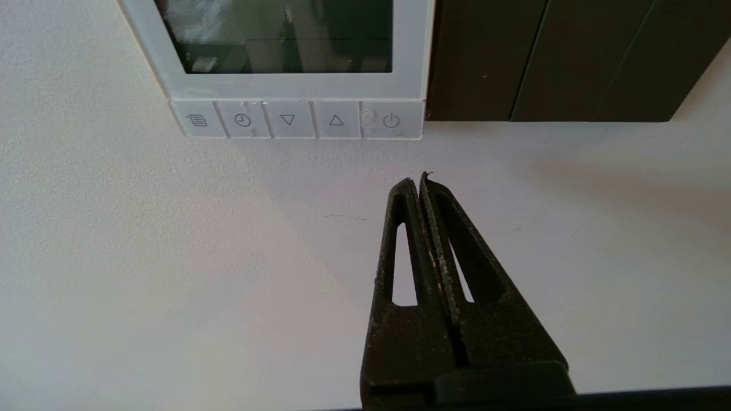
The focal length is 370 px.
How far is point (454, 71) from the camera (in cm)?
11.4
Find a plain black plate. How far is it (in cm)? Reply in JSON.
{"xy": [543, 57], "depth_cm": 11.0}
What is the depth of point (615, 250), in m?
0.178
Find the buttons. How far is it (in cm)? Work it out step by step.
Pixel: (297, 120)
Edge pixels: (268, 120), (312, 120)
Size in pixels = 312 − 268 = 44 px
True size ≈ 1.5 cm
Distance from the camera = focal length × true size ÷ size in pixels = 370 × 1.5 ÷ 44 = 12.6 cm
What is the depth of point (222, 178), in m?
0.158
